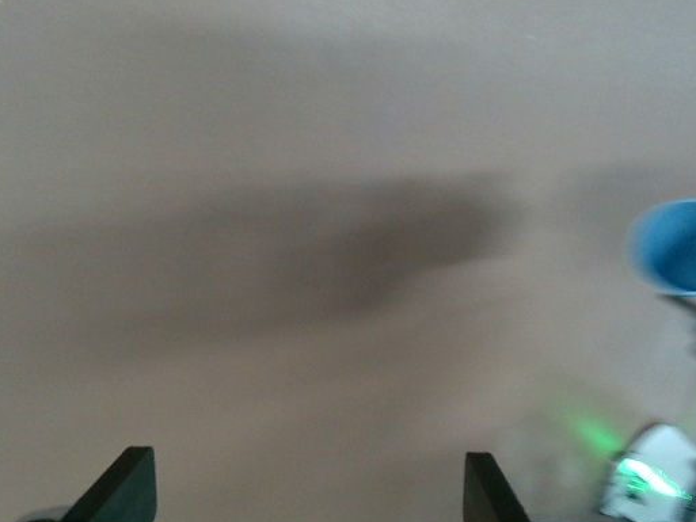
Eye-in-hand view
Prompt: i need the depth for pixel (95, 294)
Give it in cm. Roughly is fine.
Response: It's about 40 centimeters away.

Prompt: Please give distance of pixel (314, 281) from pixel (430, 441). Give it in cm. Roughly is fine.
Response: The distance is about 32 centimeters.

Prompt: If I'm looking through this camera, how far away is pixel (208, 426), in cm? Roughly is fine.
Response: 50 centimeters, roughly.

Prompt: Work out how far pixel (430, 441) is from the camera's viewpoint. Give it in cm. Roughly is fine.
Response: I'd say 68 centimeters.

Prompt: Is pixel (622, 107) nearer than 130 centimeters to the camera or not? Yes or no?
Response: yes

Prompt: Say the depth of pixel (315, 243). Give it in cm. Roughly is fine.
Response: It's roughly 48 centimeters from the lens.

